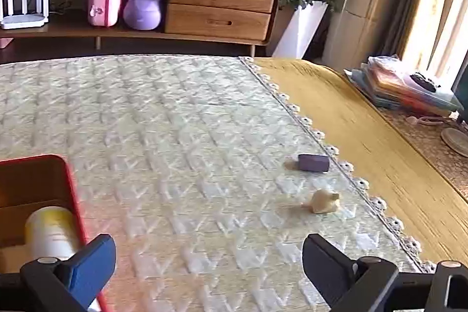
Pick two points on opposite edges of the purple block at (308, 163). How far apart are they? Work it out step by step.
Real size ≈ 3.8 cm
Edge pixels: (297, 163), (329, 163)
Size in pixels = 329 - 297 = 32 px
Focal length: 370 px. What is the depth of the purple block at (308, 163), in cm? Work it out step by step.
Depth = focal length × real size / size in pixels = 370 × 3.8 / 32 = 43.9 cm
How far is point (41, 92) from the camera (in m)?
0.473
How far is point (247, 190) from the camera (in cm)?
38.6
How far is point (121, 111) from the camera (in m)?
0.469
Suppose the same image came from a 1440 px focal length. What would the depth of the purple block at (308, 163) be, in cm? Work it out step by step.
Depth = focal length × real size / size in pixels = 1440 × 3.8 / 32 = 171.0 cm
